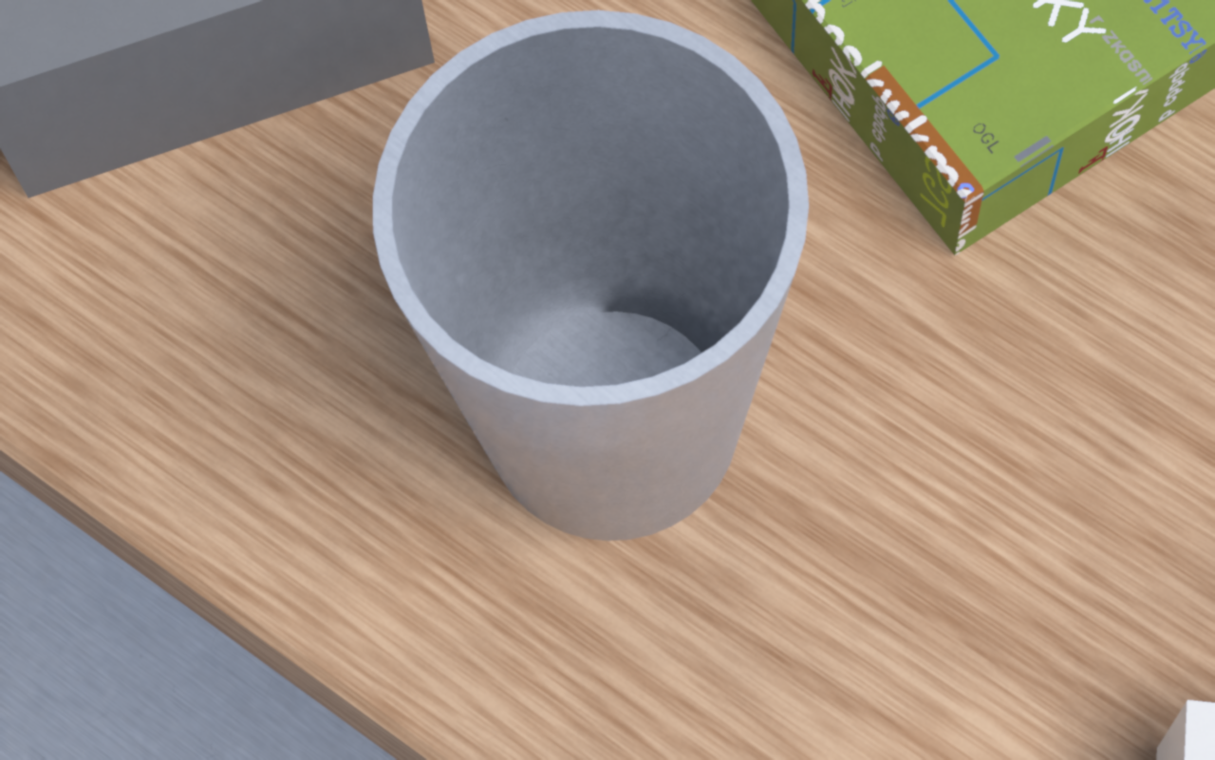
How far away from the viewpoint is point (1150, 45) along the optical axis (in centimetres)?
50.1

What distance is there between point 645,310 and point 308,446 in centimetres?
6.9

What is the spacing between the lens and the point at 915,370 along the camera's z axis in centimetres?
50.5

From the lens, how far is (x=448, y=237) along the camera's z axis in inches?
17.73

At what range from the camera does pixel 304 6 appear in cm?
49.8

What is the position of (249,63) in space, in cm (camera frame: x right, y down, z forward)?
(-6.9, -6.1, 50.9)

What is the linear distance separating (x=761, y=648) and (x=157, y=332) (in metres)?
0.13

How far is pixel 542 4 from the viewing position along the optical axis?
53.8cm

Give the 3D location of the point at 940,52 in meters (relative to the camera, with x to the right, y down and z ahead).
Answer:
(0.063, -0.062, 0.502)

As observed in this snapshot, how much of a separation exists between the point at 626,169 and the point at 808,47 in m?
0.07

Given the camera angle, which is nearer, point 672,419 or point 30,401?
point 672,419

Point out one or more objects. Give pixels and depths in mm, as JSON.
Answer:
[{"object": "cup", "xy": [595, 257], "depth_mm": 490}]

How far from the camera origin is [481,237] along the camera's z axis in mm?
463

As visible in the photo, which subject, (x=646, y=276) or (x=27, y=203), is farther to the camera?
(x=27, y=203)

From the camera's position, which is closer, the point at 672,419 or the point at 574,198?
the point at 672,419

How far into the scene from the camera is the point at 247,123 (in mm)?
530

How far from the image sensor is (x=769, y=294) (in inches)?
16.05

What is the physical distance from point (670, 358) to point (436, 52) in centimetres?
8.3
